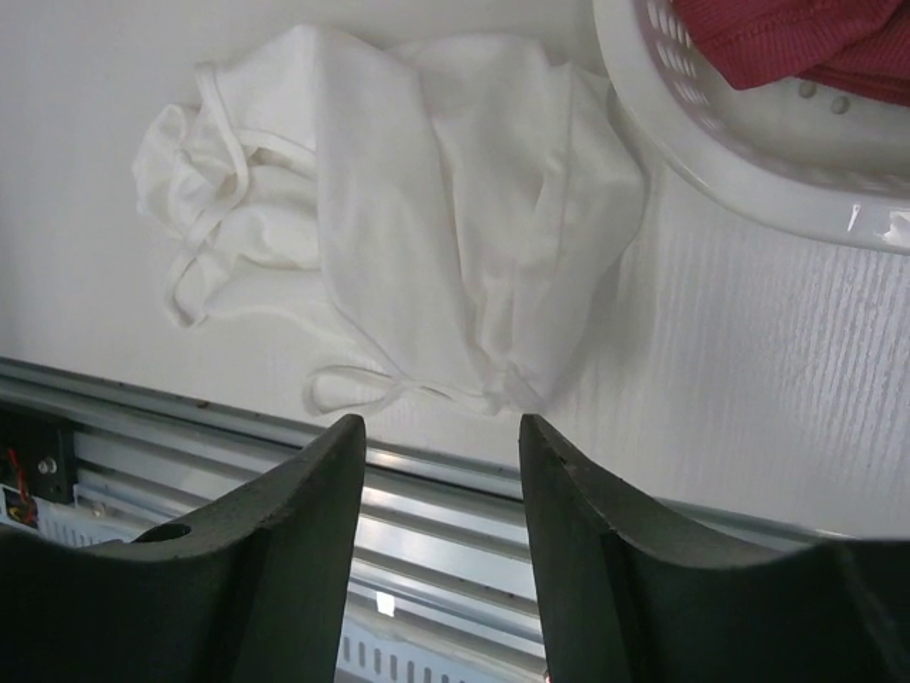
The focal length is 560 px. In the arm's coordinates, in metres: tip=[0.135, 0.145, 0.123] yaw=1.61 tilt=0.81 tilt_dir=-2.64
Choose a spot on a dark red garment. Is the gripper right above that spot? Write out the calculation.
Dark red garment: pixel (842, 43)
Going straight down, the gripper lands at: (522, 371)
Gap right in the image ~ 0.092 m
Gap up in the image ~ 0.103 m
Image right, in the arm's axes = (cos(yaw), sin(yaw)) = (cos(1.61), sin(1.61)) = (-0.039, 0.999)
Image up, in the arm's axes = (-sin(yaw), cos(yaw)) = (-0.999, -0.039)
Move = gap right * image right + gap up * image up = 0.092 * (-0.039, 0.999) + 0.103 * (-0.999, -0.039) = (-0.106, 0.088) m
Target = tip + move = (0.135, 0.145) + (-0.106, 0.088) = (0.029, 0.233) m
Distance to move = sqrt((-0.106)**2 + 0.088**2) = 0.138 m
Lined up (within 0.02 m)? 0.138 >= 0.02, so no
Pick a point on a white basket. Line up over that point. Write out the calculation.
White basket: pixel (794, 124)
Going straight down, the gripper lands at: (522, 371)
Gap right in the image ~ 0.087 m
Gap up in the image ~ 0.092 m
Image right, in the arm's axes = (cos(yaw), sin(yaw)) = (cos(1.61), sin(1.61)) = (-0.039, 0.999)
Image up, in the arm's axes = (-sin(yaw), cos(yaw)) = (-0.999, -0.039)
Move = gap right * image right + gap up * image up = 0.087 * (-0.039, 0.999) + 0.092 * (-0.999, -0.039) = (-0.095, 0.083) m
Target = tip + move = (0.135, 0.145) + (-0.095, 0.083) = (0.040, 0.228) m
Distance to move = sqrt((-0.095)**2 + 0.083**2) = 0.126 m
Already lined up (within 0.02 m)? 0.126 >= 0.02, so no
